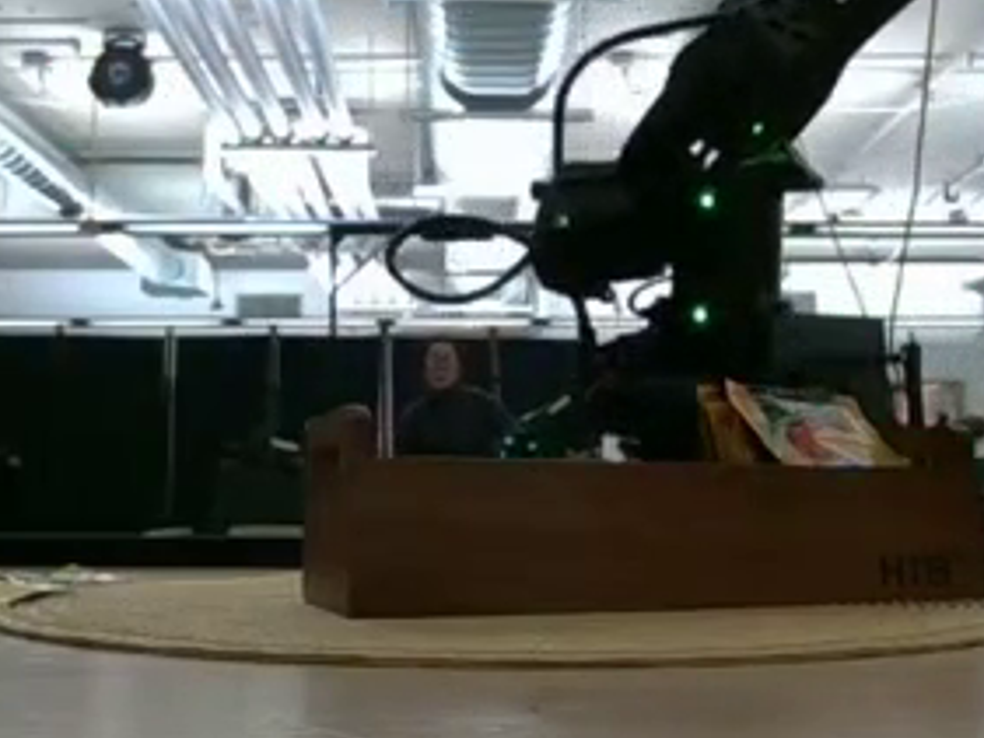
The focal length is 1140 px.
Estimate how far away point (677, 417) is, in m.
0.518
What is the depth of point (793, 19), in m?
0.574
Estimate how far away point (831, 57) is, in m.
0.580
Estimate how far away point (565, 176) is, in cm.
65.5
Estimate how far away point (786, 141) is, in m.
0.612
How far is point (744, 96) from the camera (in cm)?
57.3
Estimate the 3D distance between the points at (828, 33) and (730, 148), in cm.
7.2
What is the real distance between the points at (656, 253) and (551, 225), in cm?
6.0
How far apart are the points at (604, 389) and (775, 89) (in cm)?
17.4
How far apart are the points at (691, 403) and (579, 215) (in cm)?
15.3
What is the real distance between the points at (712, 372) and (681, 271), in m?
0.056
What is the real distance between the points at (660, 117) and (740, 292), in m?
0.099
